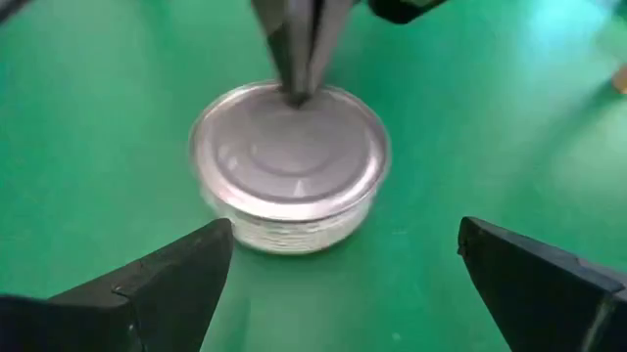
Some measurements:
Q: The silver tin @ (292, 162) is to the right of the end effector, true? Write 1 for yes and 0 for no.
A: 0
